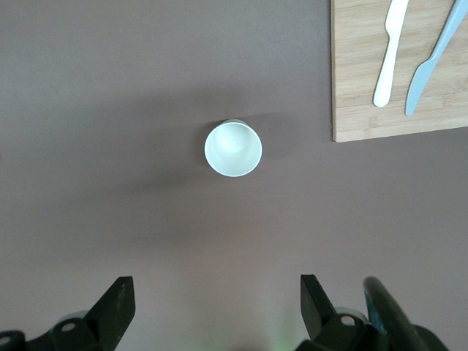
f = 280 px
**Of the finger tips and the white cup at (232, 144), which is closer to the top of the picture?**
the white cup at (232, 144)

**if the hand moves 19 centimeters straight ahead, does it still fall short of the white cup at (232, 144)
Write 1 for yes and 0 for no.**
1

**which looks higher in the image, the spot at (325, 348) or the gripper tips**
the gripper tips

